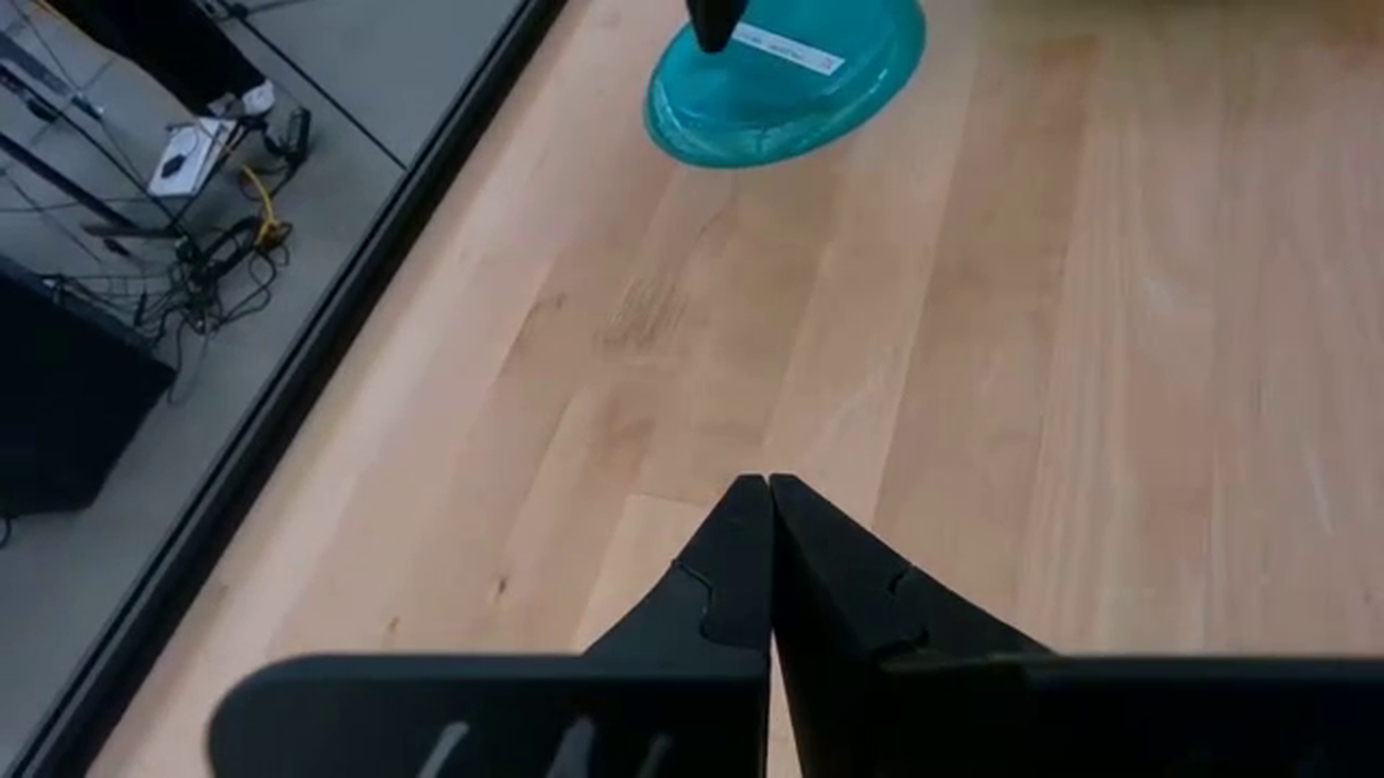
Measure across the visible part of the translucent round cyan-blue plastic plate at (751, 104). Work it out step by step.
Actual size ≈ 13.8 cm
Edges: (651, 84), (905, 84)
Size in pixels = 905 - 651 = 254 px
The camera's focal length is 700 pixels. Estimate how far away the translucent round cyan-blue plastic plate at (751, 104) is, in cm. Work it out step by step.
Depth = focal length * actual size / size in pixels = 700 * 13.8 / 254 = 38.0 cm
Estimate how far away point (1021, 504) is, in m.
0.22
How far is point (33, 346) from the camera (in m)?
1.82
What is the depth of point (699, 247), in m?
0.33
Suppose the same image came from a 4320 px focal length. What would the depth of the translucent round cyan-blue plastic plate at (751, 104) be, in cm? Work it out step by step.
Depth = focal length * actual size / size in pixels = 4320 * 13.8 / 254 = 234.7 cm
